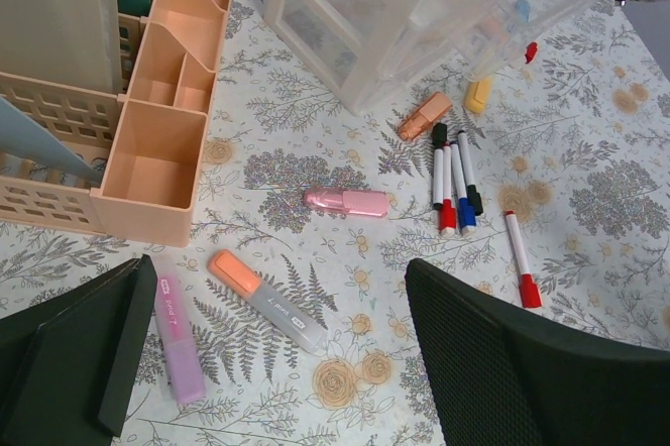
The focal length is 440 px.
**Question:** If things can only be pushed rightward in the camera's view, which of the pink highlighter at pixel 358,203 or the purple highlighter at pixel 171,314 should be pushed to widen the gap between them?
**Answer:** the pink highlighter

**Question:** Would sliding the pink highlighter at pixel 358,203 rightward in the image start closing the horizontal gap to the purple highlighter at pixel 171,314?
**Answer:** no

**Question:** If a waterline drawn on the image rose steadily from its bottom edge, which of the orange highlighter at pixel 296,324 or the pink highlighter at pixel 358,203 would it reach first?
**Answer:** the orange highlighter

